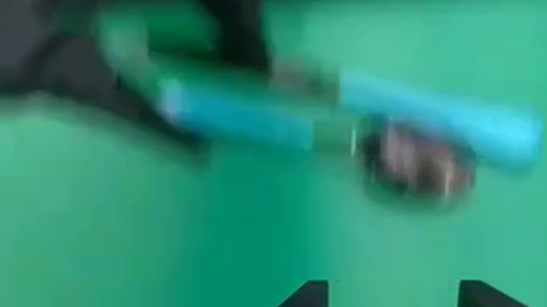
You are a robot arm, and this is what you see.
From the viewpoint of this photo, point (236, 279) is 9 in away.
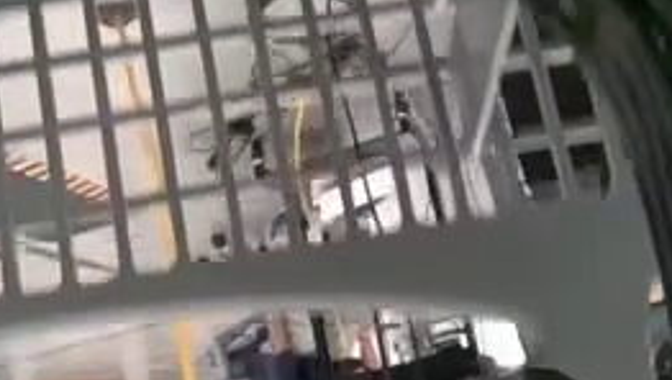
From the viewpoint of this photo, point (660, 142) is 4 in away.
